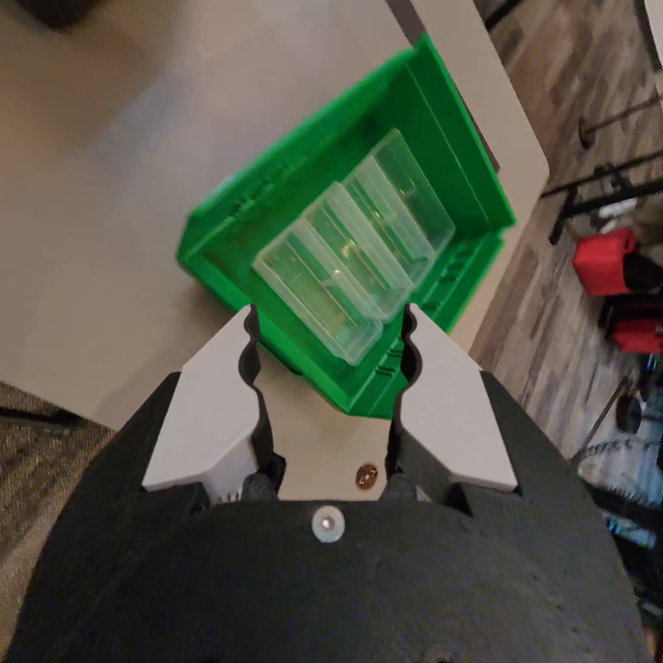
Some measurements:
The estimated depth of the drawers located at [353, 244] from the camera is 31.9 centimeters.
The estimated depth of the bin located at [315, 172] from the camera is 30.6 centimeters.
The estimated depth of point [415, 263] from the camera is 36.0 centimeters.
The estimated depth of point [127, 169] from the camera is 22.7 centimeters.
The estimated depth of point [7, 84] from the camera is 19.3 centimeters.
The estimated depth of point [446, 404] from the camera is 7.8 centimeters.
